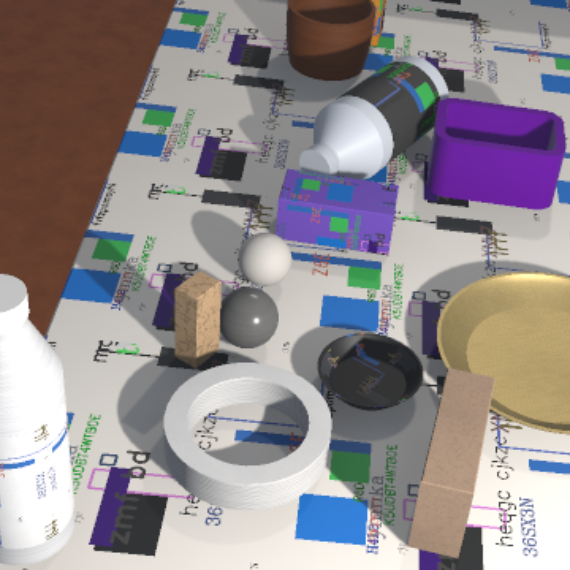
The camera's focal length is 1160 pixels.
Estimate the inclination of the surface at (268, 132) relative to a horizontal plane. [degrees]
approximately 0°

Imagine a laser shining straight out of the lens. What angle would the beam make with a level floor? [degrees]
approximately 40°

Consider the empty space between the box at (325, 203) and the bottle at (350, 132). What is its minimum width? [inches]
approximately 0.3 inches

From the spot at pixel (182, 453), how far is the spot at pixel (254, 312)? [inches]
approximately 4.9 inches

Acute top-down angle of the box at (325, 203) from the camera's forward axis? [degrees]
approximately 83°

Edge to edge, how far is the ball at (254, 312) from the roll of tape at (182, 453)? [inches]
approximately 1.0 inches

